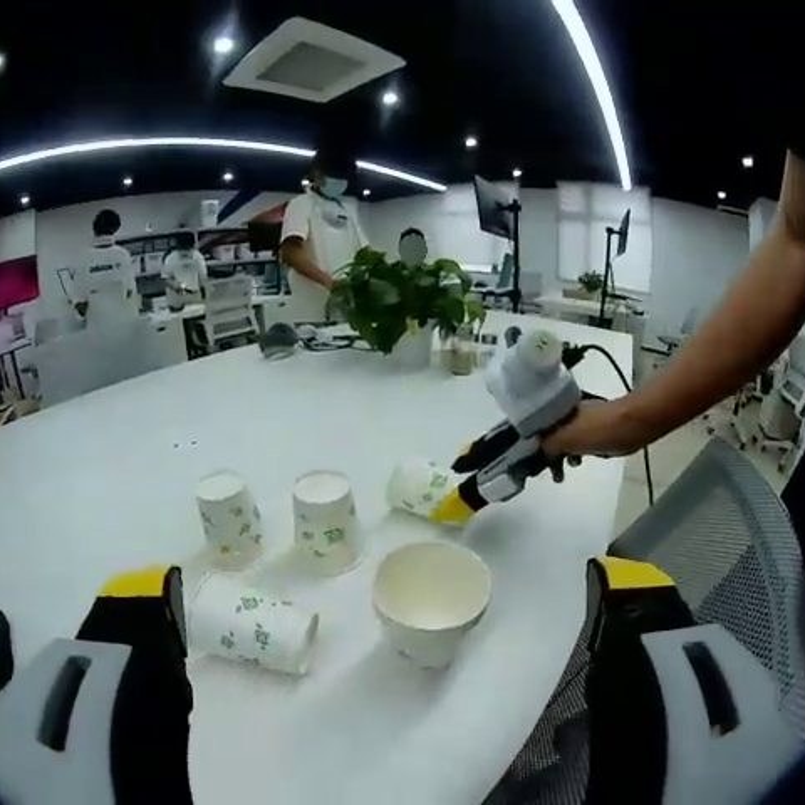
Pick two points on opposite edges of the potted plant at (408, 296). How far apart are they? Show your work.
Real size ≈ 29.3 cm
Endpoints: (364, 339), (447, 260)
Apparent size = √((447 − 364)² + (339 − 260)²) = 115 px
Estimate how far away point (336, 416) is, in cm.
65.9
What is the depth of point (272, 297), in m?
3.228
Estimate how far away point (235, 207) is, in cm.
509.1
